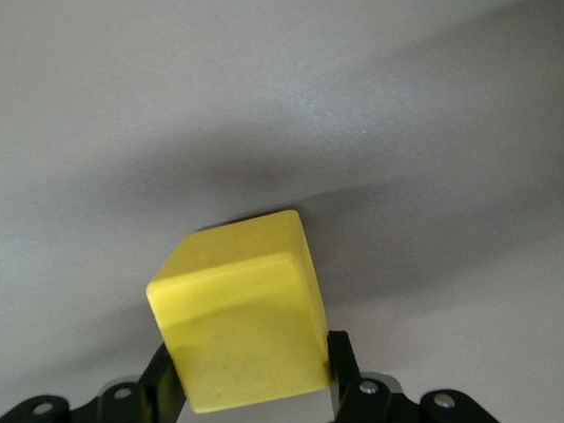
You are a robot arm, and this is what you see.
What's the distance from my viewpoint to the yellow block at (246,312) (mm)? Measured from the camera, the yellow block at (246,312) is 132 millimeters away.
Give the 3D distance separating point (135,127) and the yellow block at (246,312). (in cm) Measured point to point, point (135,127) and the yellow block at (246,312) are 10.3 centimeters apart.
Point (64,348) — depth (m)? The distance between the lens and point (64,348) is 0.198 meters.
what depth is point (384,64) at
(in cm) The depth of point (384,64) is 17.6 centimeters.
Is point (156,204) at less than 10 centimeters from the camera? No
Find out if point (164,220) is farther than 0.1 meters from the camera Yes
